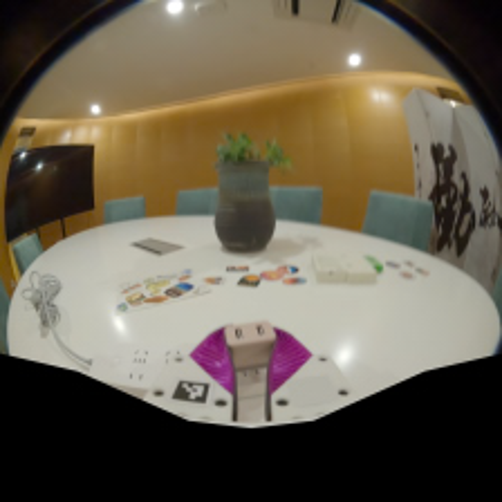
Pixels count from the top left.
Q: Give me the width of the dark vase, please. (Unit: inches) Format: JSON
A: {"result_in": 6.5}
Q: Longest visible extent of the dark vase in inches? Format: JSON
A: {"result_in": 10.2}
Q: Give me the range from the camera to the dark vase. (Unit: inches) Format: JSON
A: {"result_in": 22.2}
